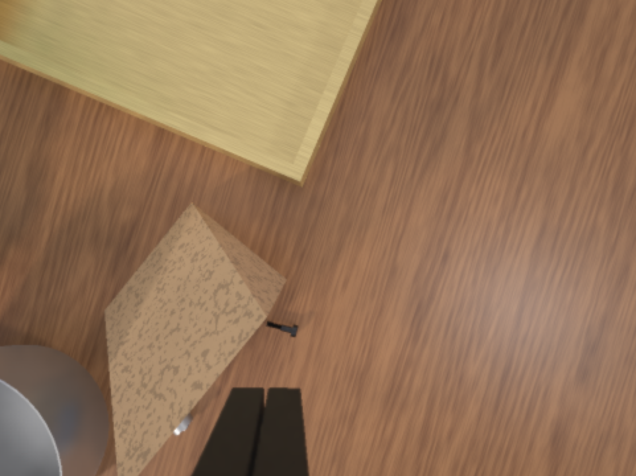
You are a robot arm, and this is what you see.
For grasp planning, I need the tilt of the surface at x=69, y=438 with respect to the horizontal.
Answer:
89 deg
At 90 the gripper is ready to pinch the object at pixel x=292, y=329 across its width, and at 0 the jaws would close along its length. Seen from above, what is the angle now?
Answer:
14 deg
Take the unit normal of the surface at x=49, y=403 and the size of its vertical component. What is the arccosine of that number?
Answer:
89 deg
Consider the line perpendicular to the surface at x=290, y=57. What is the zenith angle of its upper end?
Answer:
0 deg
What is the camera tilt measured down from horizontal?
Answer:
88 deg
